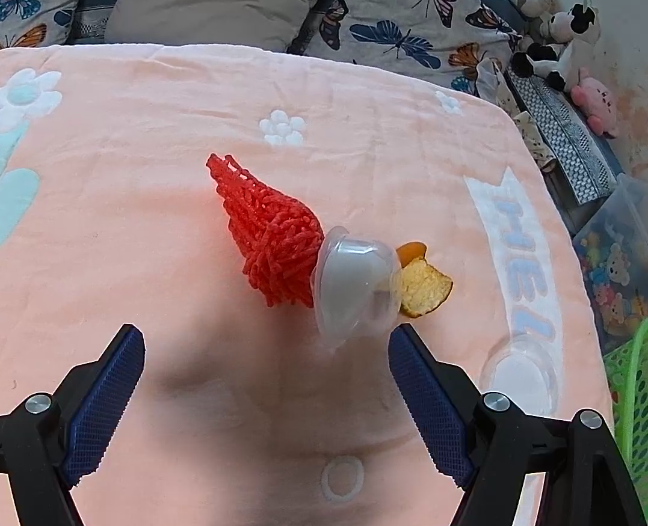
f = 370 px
distance from camera to pixel (229, 18) (mm): 714
deeper of pixel (388, 406) and pixel (273, 151): pixel (273, 151)
pixel (307, 493) to pixel (275, 288) straight line (mm): 116
foreground pick, pixel (275, 288) vs pixel (184, 142): pixel (275, 288)
